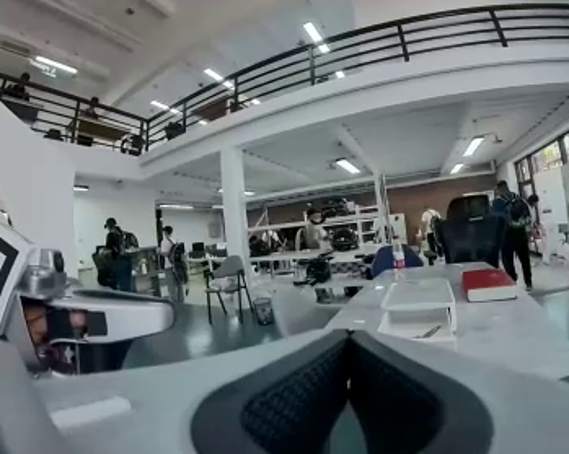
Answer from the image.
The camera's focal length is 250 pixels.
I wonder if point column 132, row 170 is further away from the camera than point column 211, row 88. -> yes
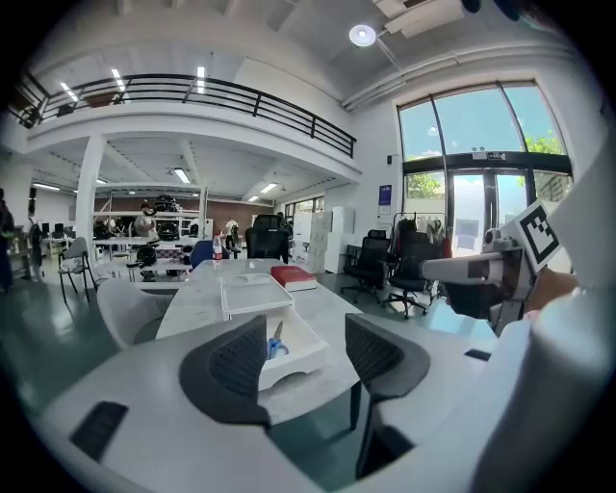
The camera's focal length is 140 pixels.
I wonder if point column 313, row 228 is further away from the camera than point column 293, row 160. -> yes
